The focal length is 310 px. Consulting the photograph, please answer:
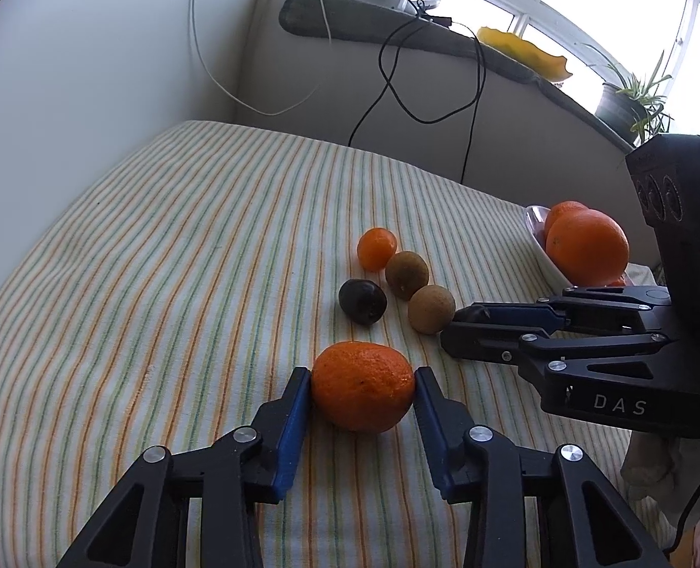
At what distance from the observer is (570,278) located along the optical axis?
0.632 ft

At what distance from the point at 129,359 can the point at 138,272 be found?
5.4 centimetres

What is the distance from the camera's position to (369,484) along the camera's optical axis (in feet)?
0.332

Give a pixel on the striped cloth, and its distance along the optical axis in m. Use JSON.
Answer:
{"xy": [166, 262], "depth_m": 0.150}

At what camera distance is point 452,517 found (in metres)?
0.095

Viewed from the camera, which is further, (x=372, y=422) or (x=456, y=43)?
(x=456, y=43)

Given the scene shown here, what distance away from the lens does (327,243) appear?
19.7 cm

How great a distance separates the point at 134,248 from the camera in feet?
0.490

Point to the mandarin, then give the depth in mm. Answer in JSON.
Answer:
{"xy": [363, 386], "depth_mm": 99}

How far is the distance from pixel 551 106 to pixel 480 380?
53.8 cm

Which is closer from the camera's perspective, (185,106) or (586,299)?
(586,299)

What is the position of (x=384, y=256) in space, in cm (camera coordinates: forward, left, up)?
(18.4, -2.0, 1.6)

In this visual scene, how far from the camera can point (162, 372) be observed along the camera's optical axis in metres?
0.109

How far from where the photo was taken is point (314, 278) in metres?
0.172

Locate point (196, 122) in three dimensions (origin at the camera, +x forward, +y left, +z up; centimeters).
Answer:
(28.7, 17.6, 18.4)

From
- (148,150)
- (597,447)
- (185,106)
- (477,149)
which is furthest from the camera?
(477,149)

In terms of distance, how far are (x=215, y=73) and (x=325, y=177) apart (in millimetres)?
271

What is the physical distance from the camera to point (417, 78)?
1.331 feet

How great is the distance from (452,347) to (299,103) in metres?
0.422

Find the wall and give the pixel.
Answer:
[90,85]
